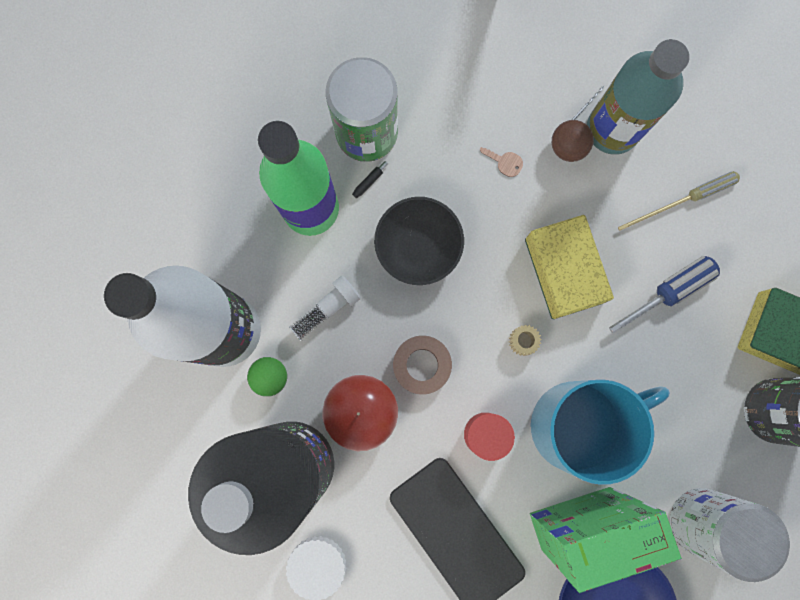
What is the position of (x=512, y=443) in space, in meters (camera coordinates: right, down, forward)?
(0.107, 0.136, 0.773)

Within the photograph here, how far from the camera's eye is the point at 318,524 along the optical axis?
81.6cm

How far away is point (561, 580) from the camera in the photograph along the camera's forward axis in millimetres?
810

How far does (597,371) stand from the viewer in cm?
83.4

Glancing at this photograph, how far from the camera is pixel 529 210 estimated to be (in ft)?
2.80

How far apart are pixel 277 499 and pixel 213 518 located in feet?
0.19

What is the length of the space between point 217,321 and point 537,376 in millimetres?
346

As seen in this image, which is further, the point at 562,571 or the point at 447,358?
the point at 447,358

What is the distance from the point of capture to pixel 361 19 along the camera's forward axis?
87.7cm

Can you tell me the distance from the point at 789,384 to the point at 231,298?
1.694 ft

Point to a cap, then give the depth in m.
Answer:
[316, 568], 0.790 m

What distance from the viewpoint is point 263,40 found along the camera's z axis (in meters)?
0.87

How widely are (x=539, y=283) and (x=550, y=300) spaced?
33 mm

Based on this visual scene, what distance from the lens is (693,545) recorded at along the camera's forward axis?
0.75 m

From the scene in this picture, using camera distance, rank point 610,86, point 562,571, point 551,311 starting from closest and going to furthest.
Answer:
1. point 562,571
2. point 610,86
3. point 551,311

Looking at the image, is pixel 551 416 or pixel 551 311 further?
pixel 551 311

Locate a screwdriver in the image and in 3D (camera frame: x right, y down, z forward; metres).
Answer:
(677, 288), at (0.279, -0.012, 0.817)

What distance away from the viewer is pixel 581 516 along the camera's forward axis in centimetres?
72.6

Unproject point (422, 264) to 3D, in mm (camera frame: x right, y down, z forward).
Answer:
(23, -37, 842)
